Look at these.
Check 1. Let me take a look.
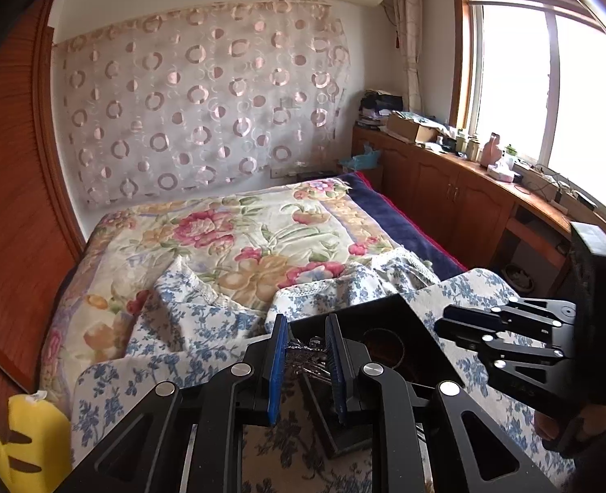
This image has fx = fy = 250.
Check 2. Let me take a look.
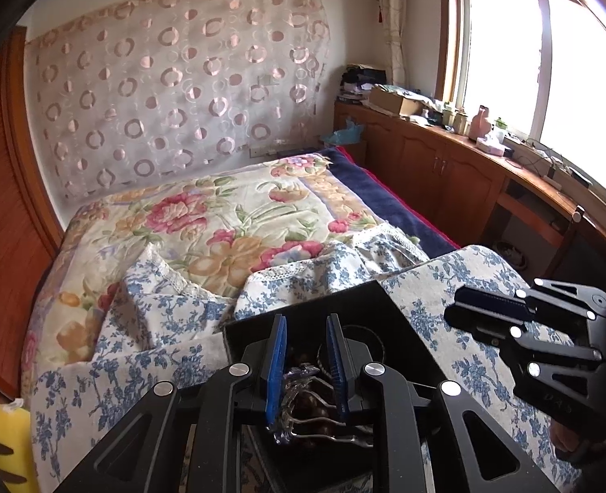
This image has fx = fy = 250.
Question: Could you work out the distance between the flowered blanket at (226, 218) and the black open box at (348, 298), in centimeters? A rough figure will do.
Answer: 76

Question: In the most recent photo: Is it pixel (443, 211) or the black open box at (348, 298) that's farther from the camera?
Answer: pixel (443, 211)

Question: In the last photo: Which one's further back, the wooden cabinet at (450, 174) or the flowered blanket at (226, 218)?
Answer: wooden cabinet

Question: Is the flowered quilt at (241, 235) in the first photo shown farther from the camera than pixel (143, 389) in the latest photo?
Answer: yes

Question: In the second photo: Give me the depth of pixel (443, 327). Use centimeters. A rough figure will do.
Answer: 22

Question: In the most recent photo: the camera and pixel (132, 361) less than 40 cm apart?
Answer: yes

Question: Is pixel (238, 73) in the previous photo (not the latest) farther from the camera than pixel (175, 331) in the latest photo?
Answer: yes

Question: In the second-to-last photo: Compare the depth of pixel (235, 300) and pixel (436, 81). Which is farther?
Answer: pixel (436, 81)

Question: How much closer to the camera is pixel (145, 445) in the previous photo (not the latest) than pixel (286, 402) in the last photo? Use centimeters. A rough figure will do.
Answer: 10

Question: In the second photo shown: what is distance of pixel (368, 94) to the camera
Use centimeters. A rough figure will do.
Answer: 161

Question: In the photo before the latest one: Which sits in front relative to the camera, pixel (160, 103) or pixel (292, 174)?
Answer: pixel (160, 103)

